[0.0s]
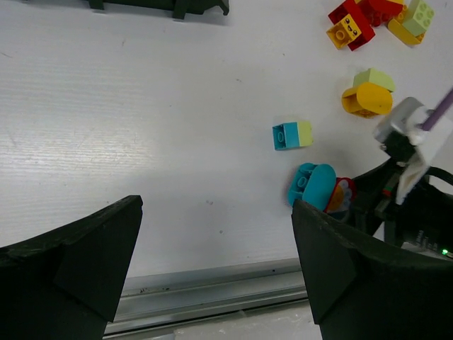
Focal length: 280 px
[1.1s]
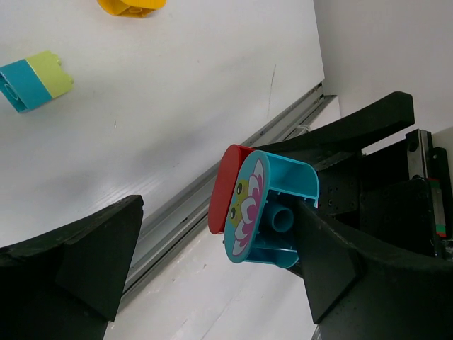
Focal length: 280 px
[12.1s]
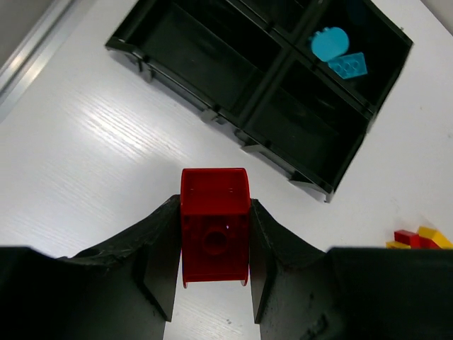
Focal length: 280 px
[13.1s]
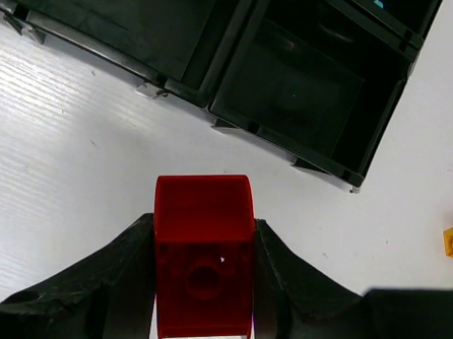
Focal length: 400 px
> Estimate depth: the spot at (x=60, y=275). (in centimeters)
8.8 centimeters
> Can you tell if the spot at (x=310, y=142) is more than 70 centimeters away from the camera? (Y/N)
N
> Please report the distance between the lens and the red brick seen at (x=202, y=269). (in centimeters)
13.3 centimeters
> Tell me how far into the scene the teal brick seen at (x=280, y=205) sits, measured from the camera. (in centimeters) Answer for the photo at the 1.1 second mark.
14.0 centimeters
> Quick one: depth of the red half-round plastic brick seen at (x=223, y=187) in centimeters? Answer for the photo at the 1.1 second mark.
19.6 centimeters
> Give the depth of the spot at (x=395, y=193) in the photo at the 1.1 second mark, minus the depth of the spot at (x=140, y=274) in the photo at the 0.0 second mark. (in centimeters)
-16.5 centimeters
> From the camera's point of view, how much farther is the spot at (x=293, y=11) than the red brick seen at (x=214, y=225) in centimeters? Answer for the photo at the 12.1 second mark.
27.6 centimeters
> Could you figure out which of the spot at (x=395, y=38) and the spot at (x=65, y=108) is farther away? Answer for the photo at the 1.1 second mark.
the spot at (x=395, y=38)
